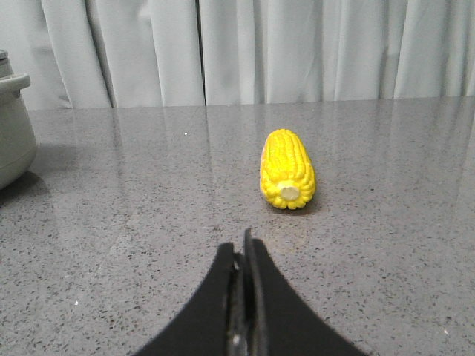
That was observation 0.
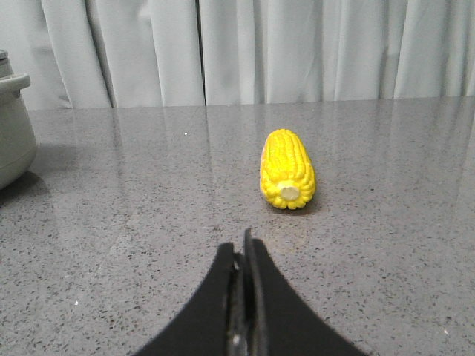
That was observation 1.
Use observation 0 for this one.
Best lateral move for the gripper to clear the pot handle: right.
